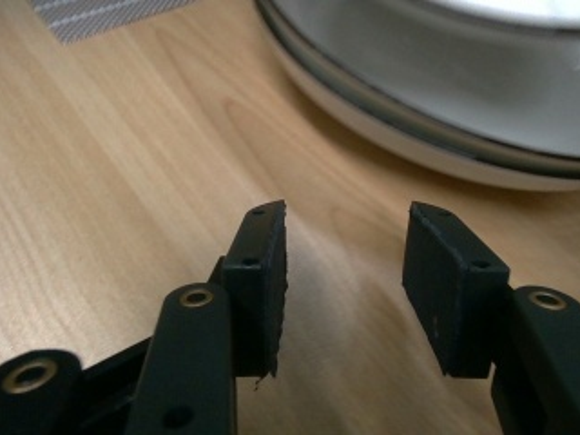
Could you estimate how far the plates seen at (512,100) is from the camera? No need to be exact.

15 cm

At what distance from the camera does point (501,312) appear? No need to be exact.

7 cm

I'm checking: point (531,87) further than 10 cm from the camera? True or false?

true

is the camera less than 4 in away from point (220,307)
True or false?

true

